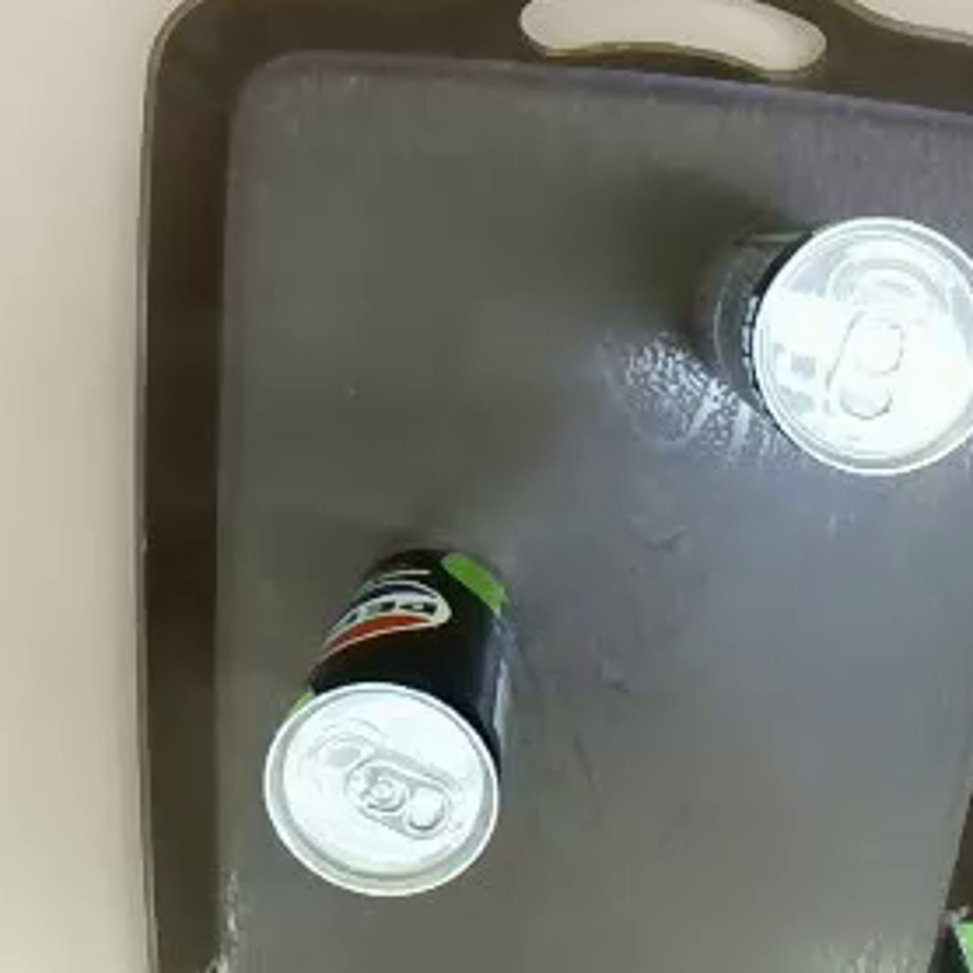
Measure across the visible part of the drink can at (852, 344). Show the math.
Actual size ≈ 5.0 cm
Opposite edges: (852, 222), (852, 470)
Apparent size = 470 − 222 = 248 px
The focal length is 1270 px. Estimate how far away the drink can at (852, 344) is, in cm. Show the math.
Distance = focal length × actual size / apparent size = 1270 × 5.0 / 248 = 25.6 cm
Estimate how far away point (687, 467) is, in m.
0.368
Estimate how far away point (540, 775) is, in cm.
39.9
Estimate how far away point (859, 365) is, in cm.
24.3
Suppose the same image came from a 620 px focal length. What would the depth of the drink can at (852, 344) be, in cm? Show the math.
Distance = focal length × actual size / apparent size = 620 × 5.0 / 248 = 12.5 cm
